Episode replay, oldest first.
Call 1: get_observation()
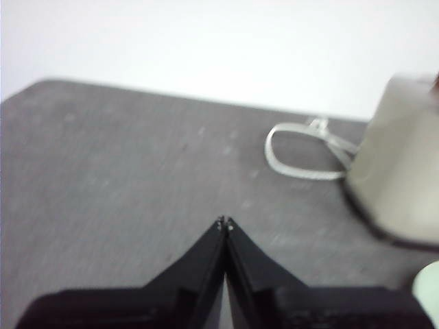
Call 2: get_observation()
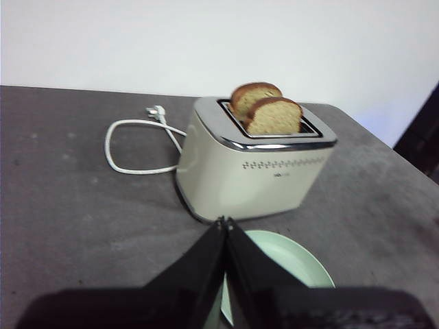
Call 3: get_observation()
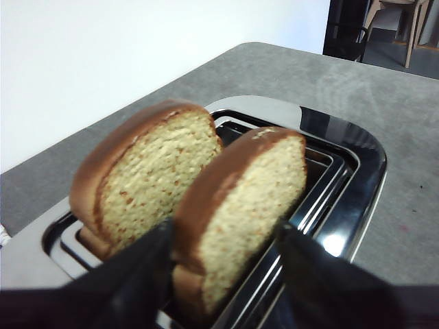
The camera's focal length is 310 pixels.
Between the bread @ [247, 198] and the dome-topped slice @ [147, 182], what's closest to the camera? The bread is nearer the lens.
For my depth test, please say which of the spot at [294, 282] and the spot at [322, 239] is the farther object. I'd go with the spot at [322, 239].
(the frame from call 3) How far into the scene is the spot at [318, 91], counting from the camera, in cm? Around 66.3 centimetres.
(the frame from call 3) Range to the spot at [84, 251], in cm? 16.4 centimetres.
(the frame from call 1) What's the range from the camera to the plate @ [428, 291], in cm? Maybe 33.4 centimetres.
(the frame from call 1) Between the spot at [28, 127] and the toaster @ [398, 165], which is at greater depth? Probably the spot at [28, 127].
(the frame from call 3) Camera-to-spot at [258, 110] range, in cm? I'd say 26.8 centimetres.
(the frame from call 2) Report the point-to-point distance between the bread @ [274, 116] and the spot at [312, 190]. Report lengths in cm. I get 29.6 centimetres.
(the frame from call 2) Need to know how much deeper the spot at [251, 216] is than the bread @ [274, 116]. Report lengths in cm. Just about 7.7 centimetres.
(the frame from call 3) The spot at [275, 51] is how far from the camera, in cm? 84.5 centimetres.
